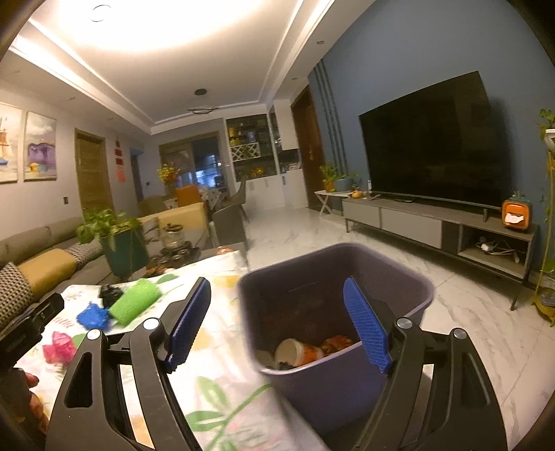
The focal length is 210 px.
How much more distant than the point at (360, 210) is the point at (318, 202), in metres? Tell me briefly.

From the viewpoint, the point at (318, 202) is farther than the point at (360, 210) by approximately 2.01m.

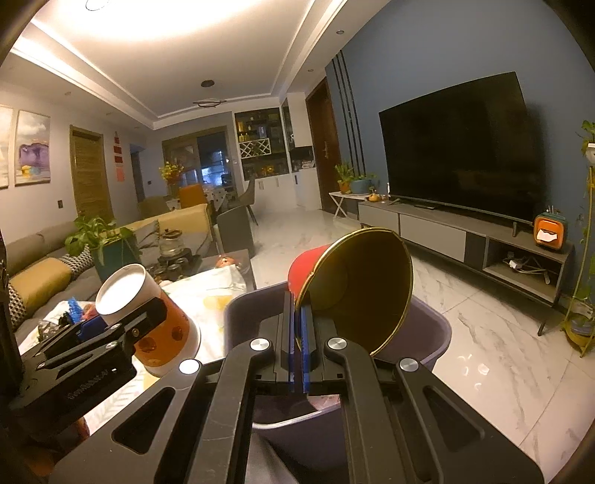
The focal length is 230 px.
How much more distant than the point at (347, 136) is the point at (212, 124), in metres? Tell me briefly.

From the viewpoint, the point at (212, 124) is farther than the point at (347, 136) by approximately 1.43m.

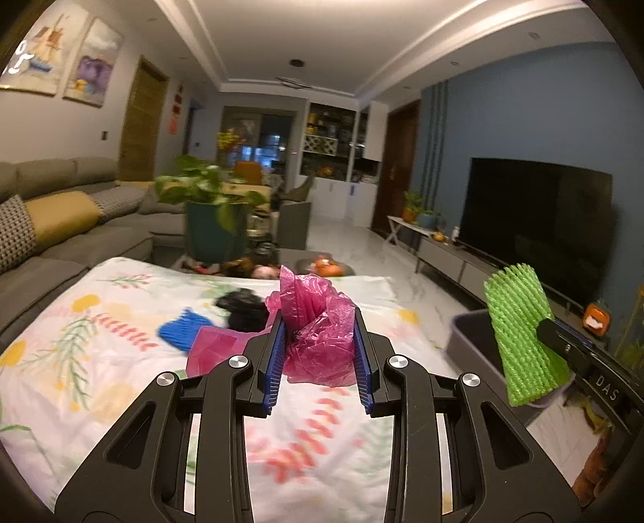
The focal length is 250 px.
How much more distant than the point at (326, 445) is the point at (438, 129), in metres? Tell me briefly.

From the viewpoint, the point at (438, 129) is farther than the point at (326, 445) by approximately 2.35m.

